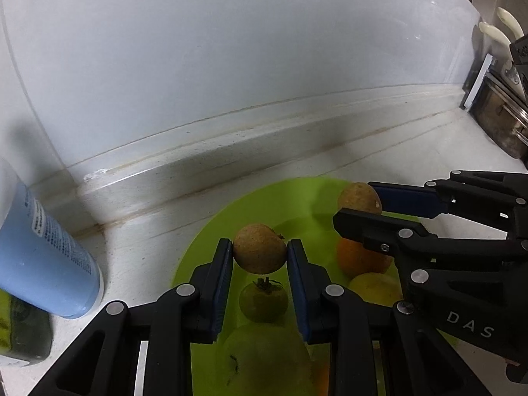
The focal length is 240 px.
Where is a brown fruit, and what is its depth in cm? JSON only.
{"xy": [261, 253], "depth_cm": 10.9}
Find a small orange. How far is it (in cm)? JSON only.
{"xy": [355, 260], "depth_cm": 14.0}
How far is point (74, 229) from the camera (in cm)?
16.3
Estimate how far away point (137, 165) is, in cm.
16.7
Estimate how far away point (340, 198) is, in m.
0.14
